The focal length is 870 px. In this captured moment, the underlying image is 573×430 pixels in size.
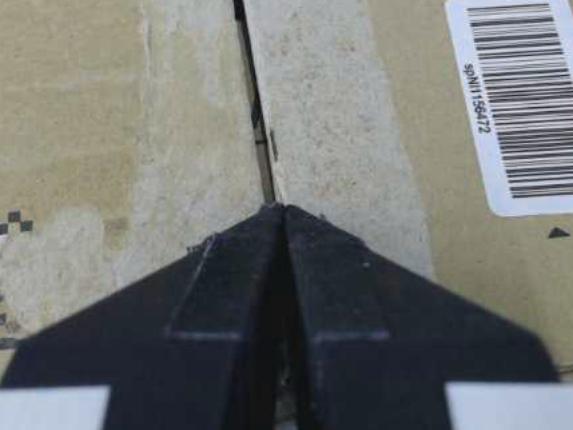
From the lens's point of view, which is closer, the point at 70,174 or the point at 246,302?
the point at 246,302

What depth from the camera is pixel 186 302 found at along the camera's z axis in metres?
0.109

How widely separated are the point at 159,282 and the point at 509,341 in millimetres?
48

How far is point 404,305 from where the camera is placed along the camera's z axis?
0.106 m

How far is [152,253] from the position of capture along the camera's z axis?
0.536 ft

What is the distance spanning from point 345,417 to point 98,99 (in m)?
0.117

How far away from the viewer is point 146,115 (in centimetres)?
17.9

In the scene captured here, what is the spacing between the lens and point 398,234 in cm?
16.0

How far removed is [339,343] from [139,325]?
2.4 cm

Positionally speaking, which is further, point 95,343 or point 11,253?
point 11,253

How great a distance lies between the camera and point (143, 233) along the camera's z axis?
0.543ft

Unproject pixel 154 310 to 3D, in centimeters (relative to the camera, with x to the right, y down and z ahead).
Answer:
(-1.6, 1.2, 10.7)

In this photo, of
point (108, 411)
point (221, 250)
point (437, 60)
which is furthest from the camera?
point (437, 60)

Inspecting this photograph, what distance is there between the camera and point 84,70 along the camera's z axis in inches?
7.30

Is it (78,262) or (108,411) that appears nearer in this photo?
(108,411)

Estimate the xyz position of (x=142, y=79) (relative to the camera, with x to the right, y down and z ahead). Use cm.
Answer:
(-3.1, -2.9, 18.4)

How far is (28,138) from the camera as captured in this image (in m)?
0.177

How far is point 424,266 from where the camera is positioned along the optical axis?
6.16 inches

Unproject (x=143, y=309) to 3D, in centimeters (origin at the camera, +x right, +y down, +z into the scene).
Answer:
(-1.8, 1.2, 10.8)

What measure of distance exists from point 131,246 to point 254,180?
1.06 inches

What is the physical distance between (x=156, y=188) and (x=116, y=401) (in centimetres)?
9.0

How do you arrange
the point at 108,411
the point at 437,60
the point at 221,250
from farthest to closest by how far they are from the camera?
the point at 437,60, the point at 221,250, the point at 108,411

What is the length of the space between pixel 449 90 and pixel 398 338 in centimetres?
9.0
